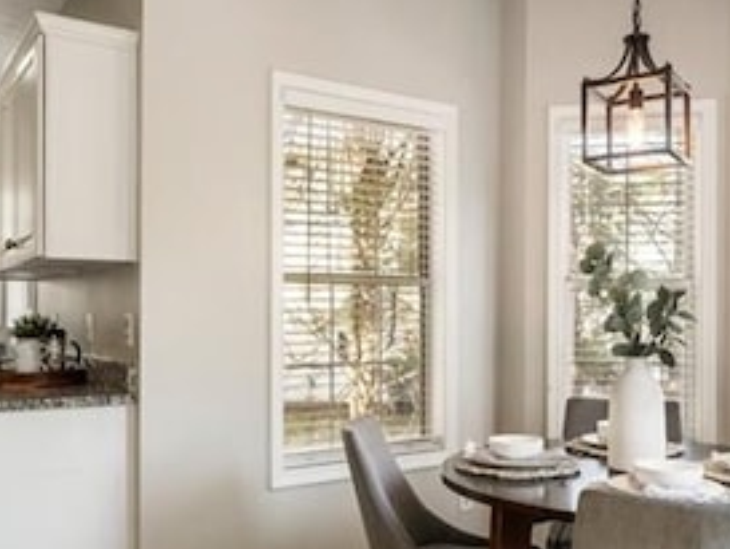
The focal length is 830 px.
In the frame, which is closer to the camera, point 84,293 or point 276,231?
point 276,231

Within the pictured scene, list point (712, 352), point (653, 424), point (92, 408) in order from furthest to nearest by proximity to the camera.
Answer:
point (712, 352) > point (92, 408) > point (653, 424)

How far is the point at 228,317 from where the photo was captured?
3267 mm

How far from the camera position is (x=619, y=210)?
3775mm

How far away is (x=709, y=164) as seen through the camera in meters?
3.67

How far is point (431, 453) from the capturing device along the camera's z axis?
380 cm

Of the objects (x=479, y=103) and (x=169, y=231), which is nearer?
(x=169, y=231)

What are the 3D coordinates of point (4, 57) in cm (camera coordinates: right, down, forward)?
(-210, -123, 520)

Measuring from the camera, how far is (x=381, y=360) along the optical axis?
3736mm

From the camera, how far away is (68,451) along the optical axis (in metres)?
2.96

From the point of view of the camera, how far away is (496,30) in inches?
163

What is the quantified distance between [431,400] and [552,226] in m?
0.98

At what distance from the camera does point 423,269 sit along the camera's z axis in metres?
3.87

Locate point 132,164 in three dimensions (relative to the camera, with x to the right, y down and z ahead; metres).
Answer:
(-0.85, -0.39, 3.19)

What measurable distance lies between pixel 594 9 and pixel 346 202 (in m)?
1.44

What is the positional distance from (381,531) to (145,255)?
145 centimetres

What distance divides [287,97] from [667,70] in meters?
1.71

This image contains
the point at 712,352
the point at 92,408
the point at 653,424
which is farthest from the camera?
the point at 712,352

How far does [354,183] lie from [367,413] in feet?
3.31

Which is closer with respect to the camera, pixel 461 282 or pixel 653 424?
pixel 653 424

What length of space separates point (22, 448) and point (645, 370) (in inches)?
81.9

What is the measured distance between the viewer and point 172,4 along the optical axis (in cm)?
325

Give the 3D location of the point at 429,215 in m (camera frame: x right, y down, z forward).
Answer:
(0.30, -0.26, 3.90)
